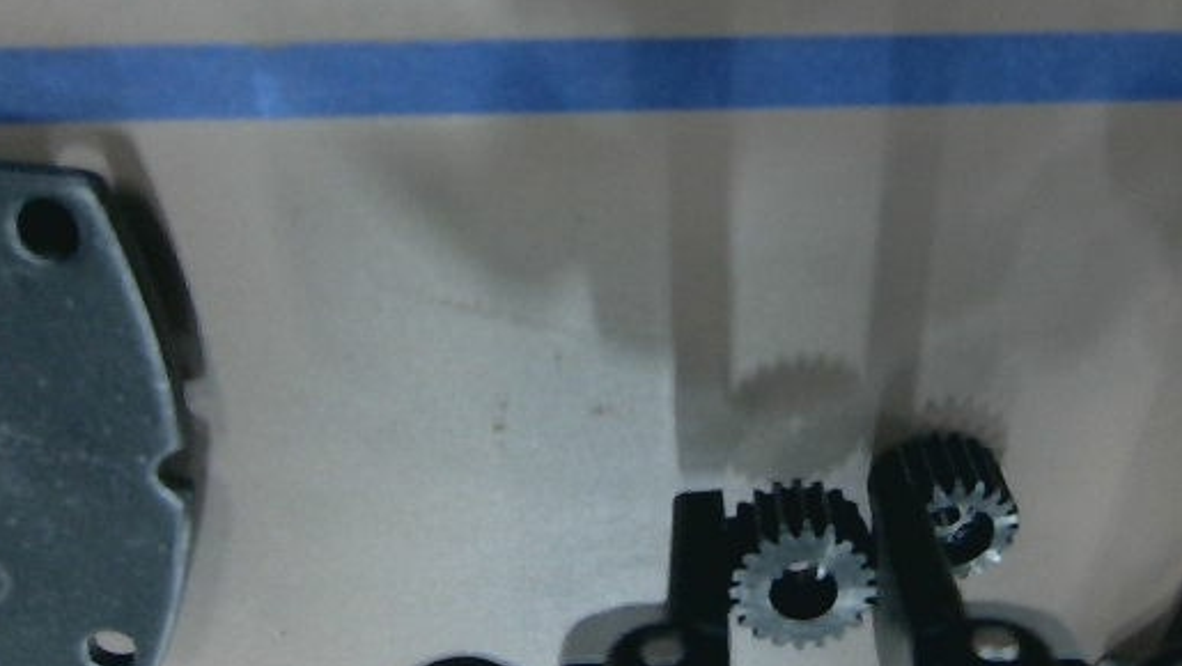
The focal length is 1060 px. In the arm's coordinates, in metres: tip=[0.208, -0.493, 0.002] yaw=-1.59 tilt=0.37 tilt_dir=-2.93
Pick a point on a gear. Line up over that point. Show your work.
Gear: pixel (804, 584)
Going straight down, the gripper lands at: (797, 558)
Gap right in the picture ≈ 0.000 m
Gap up in the picture ≈ -0.001 m
Picture right, in the arm's axes = (cos(yaw), sin(yaw)) = (cos(-1.59), sin(-1.59)) = (-0.019, -1.000)
Picture up, in the arm's axes = (-sin(yaw), cos(yaw)) = (1.000, -0.019)
Move = gap right × picture right + gap up × picture up = 0.000 × (-0.019, -1.000) + (-0.001) × (1.000, -0.019) = (-0.001, 0.000) m
New position = tip + move = (0.208, -0.493) + (-0.001, 0.000) = (0.207, -0.493) m
Distance to move = √((-0.001)² + 0.000²) = 0.001 m
Lined up before the move (within 0.02 m)? 0.001 < 0.02, so yes
